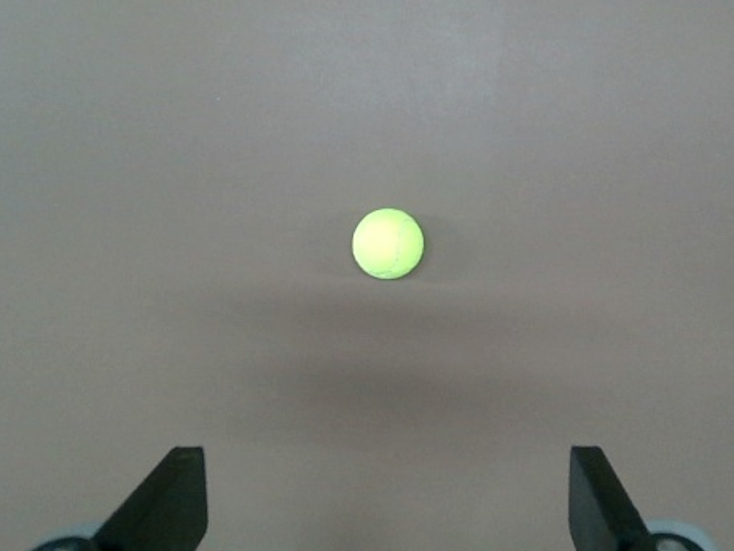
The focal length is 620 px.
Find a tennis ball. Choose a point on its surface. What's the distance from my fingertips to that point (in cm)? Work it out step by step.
Where the fingertips would meet: pixel (389, 456), depth ~ 16.4 cm
Tennis ball: pixel (386, 236), depth ~ 56.1 cm
Ahead = object depth - fingertip depth = 56.1 - 16.4 = 39.7 cm
Right of the fingertips ~ -2.8 cm
Down from the fingertips ~ -5.1 cm
Straight-line distance = sqrt(ahead**2 + right**2 + down**2) = sqrt(39.7**2 + (-2.8)**2 + (-5.1)**2) = 40.1 cm
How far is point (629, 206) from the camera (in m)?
0.610
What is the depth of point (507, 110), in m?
0.601
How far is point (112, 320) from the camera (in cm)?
62.5
